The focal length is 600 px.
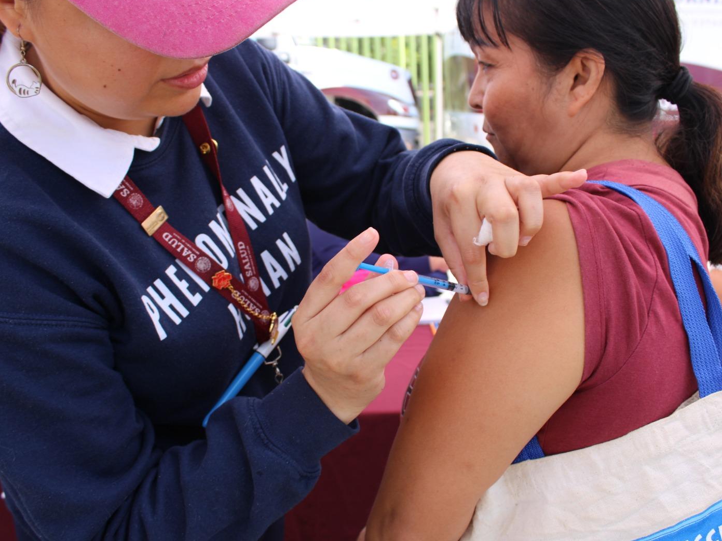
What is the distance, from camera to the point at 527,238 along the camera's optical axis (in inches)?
32.7

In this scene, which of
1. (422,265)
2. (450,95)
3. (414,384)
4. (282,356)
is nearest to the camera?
(414,384)

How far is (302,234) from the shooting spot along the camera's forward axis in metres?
1.19

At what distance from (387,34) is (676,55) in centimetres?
606

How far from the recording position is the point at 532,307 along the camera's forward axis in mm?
850

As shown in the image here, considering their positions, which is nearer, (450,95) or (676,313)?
(676,313)

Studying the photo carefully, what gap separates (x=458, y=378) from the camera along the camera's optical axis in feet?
2.90

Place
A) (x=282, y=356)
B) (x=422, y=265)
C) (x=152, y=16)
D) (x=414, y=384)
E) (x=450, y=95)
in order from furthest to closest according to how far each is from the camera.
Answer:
(x=450, y=95) → (x=422, y=265) → (x=282, y=356) → (x=414, y=384) → (x=152, y=16)

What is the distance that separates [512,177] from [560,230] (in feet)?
0.36

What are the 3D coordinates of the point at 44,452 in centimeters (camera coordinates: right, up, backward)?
(-40, -23, -75)

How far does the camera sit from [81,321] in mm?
797

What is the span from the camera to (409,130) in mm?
7346

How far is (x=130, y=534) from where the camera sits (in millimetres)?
802

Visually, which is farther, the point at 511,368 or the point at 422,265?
the point at 422,265

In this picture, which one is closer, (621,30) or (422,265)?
(621,30)

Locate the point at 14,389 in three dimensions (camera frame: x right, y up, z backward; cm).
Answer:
(-43, -15, -73)

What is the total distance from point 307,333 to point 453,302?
32cm

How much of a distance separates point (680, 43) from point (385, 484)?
993 millimetres

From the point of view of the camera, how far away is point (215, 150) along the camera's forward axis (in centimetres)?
104

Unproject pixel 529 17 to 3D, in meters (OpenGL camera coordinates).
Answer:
(0.30, 0.45, -1.06)

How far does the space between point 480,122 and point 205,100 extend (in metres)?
4.70

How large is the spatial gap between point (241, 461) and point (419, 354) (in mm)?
1461

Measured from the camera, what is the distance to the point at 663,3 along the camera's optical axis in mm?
1079
